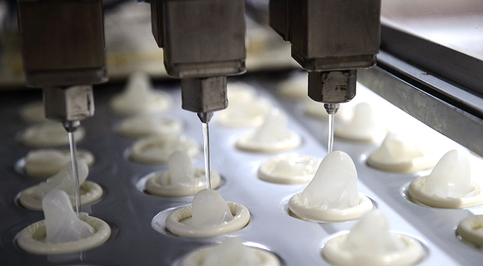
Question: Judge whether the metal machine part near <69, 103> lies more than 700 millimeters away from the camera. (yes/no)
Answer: No.

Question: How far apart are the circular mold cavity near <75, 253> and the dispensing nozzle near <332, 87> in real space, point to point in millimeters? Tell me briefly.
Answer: 116 millimeters or so.

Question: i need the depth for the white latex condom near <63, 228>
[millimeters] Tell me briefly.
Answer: 312 millimeters from the camera.

